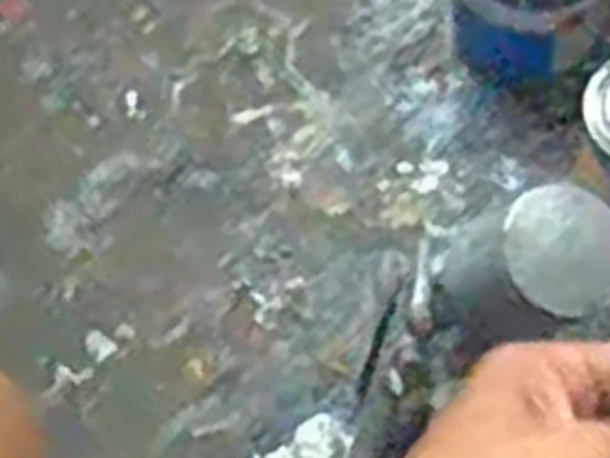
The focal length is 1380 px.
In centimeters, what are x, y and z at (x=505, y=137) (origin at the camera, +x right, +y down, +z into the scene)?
(13.4, -6.1, 91.6)

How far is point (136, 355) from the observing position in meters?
0.888

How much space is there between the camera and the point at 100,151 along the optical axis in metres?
0.944

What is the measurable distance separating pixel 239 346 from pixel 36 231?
154 millimetres

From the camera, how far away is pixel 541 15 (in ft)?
2.757

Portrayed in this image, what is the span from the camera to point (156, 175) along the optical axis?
0.933 metres

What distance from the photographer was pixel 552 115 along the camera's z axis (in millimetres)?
913

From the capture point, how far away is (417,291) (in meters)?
0.794

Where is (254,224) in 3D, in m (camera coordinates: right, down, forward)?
(-0.032, -0.003, 0.915)

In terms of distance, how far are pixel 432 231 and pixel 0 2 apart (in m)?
0.350

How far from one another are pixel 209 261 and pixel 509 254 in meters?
0.236

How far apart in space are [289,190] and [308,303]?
0.078 metres

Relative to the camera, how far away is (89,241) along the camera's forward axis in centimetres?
92.0

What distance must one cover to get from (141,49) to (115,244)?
0.468ft

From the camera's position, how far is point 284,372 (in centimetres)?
88.0

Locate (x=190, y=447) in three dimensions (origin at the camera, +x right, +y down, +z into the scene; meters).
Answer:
(-0.069, 0.134, 0.869)

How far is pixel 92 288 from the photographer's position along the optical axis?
0.906 meters

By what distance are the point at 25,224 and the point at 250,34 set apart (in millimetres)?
197
